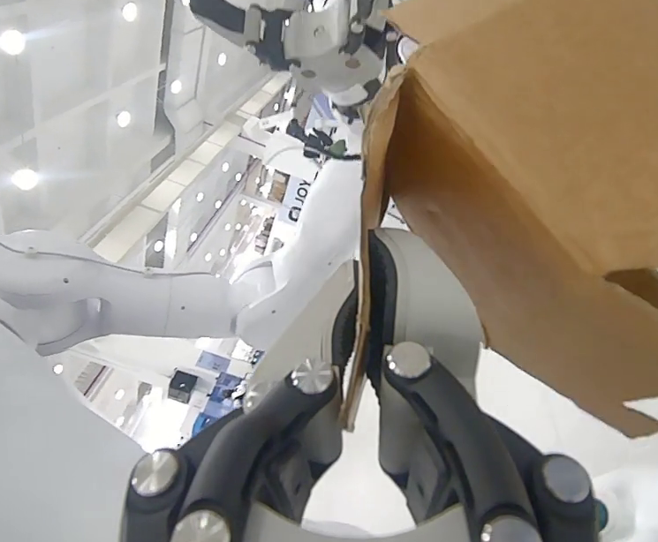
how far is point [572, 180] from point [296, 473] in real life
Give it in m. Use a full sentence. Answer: The segment joining point [296, 473] and point [572, 180] has a length of 0.09 metres.
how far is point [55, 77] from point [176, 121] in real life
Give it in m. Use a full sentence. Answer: The segment joining point [176, 121] and point [55, 77] has a length of 2.17 metres.
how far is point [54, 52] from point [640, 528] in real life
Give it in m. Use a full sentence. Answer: The segment joining point [640, 528] and point [54, 52] has a length of 5.59 metres.
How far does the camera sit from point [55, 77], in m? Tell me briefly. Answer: The camera depth at point [55, 77] is 4.39 metres.
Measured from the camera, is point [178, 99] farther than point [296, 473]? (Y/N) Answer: Y.
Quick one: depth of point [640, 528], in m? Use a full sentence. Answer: Relative to the camera, point [640, 528] sits at a depth of 0.52 metres.
